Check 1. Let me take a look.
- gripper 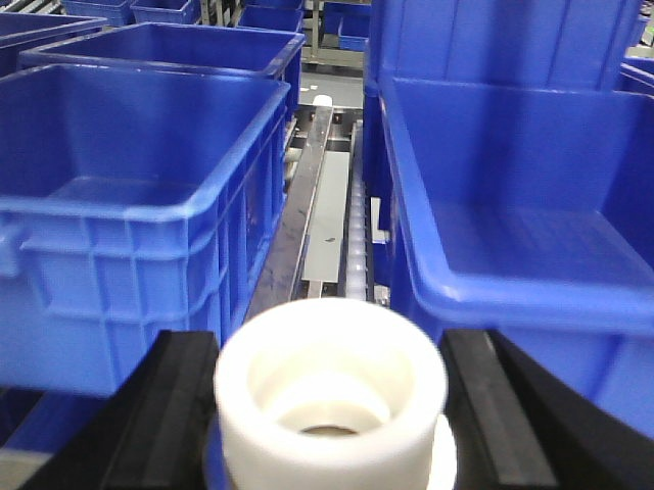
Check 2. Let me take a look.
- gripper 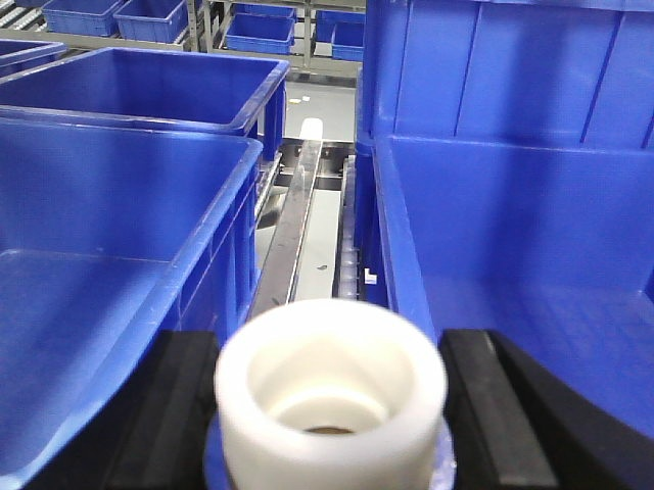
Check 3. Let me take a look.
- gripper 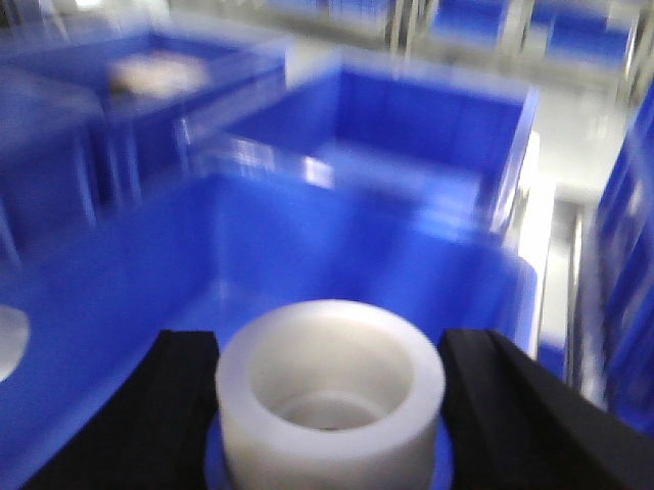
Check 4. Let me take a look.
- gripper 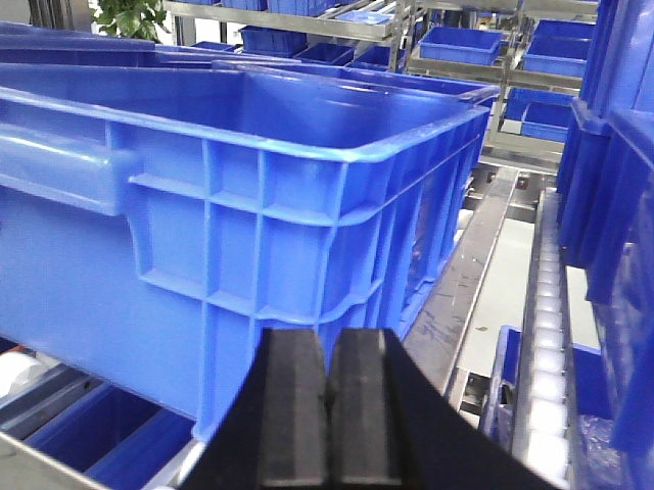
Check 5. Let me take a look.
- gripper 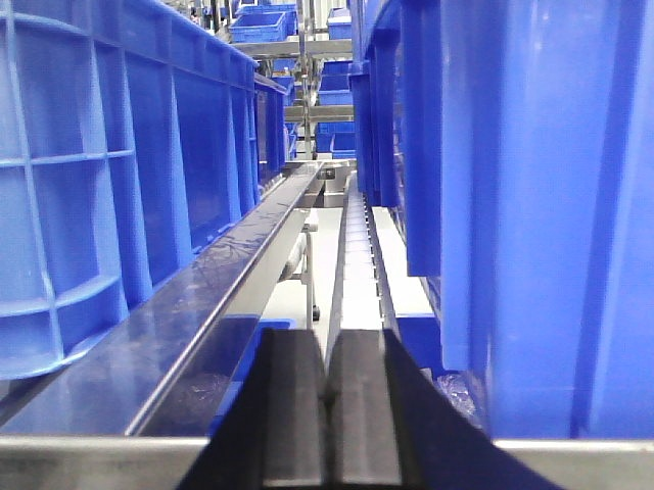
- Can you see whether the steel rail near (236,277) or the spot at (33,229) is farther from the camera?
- the steel rail near (236,277)
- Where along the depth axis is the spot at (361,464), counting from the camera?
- roughly 2.9 inches
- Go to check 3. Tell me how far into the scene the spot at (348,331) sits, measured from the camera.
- roughly 4.6 inches
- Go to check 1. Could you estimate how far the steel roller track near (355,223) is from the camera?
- roughly 28.3 inches
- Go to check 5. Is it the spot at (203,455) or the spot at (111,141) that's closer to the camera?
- the spot at (203,455)
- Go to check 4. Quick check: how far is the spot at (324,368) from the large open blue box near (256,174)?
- roughly 5.0 inches
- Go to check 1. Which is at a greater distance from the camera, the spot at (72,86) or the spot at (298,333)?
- the spot at (72,86)
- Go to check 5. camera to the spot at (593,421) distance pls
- roughly 6.7 inches
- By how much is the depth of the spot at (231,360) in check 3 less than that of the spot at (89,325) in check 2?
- 15.5 inches
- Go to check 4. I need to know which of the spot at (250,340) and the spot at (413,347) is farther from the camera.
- the spot at (413,347)
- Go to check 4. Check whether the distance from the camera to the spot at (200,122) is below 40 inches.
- yes
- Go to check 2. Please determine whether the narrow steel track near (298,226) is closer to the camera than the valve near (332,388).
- no
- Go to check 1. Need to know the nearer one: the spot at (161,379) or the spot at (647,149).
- the spot at (161,379)
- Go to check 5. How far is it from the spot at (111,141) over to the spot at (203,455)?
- roughly 8.0 inches
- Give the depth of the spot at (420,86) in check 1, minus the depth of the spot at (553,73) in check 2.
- 5.4 inches
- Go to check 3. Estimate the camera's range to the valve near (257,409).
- roughly 3.8 inches
